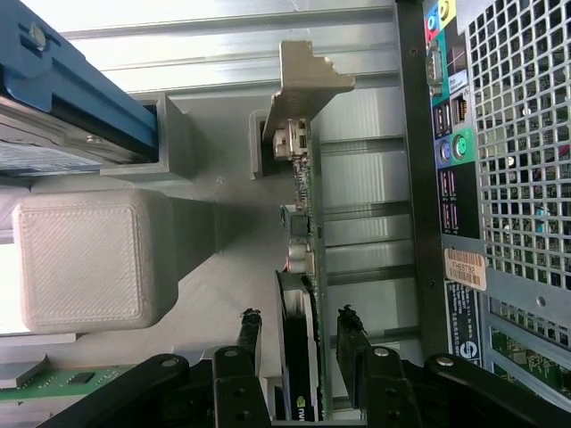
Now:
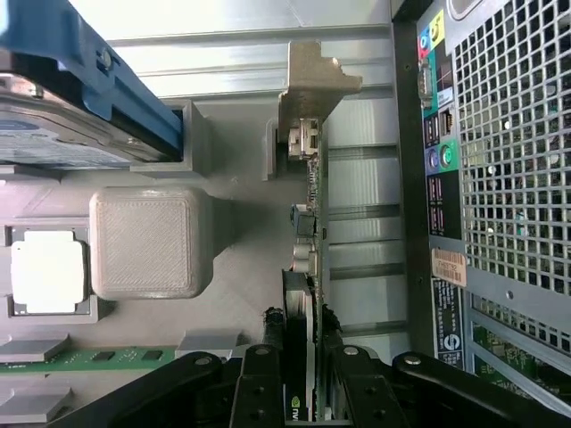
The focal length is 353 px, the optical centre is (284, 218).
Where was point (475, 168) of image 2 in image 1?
[495, 158]
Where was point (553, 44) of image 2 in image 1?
out of view
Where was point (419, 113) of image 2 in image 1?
[428, 101]
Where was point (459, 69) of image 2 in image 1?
[473, 49]
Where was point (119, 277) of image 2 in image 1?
[50, 309]
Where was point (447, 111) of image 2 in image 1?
[460, 96]
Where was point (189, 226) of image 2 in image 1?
[141, 240]
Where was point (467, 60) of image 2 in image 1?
[483, 37]
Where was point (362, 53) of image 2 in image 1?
[364, 38]
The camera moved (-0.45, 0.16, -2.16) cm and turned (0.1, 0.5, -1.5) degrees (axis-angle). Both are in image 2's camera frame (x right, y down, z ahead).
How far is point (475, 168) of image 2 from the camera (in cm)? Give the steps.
Same point in image 1: (495, 158)
Lens distortion: small
Without the rotation = (495, 158) rotated by (-0.1, -0.5, 1.5) degrees = (492, 164)
Shift in x = 492 - 475 = 17 px
Pixels from centre = 492 - 284 = 208 px
Depth = (focal length * move right - pixels from centre * move ahead) / shift = (353 * (-0.45) - 208 * (-2.16)) / 17 = (-158.85 - (-449.28)) / 17 = 290.43 / 17 = 17.1 cm
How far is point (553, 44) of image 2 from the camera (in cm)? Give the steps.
Same point in image 1: out of view, so can't triangulate
Depth by eye ≈ 11.9 cm
